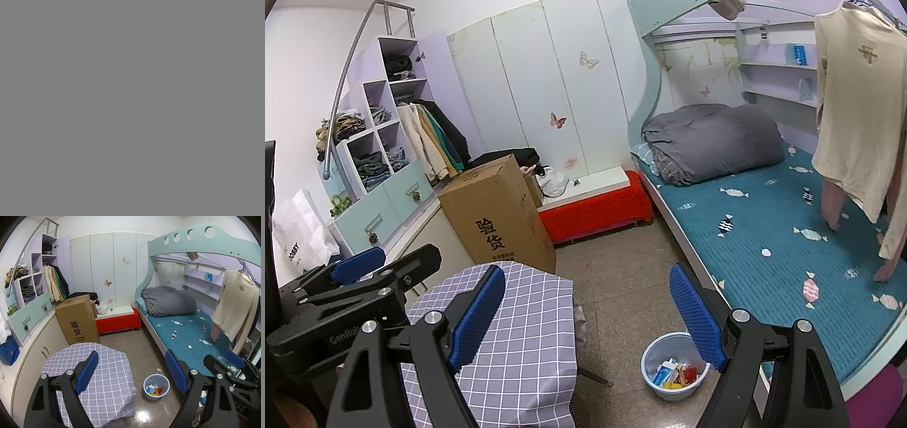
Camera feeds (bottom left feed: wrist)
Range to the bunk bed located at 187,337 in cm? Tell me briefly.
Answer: It's 103.6 centimeters away.
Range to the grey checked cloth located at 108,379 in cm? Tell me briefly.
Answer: It's 42.1 centimeters away.
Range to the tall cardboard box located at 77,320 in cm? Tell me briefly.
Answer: It's 111.5 centimeters away.
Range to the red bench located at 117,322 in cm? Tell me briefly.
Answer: It's 166.6 centimeters away.
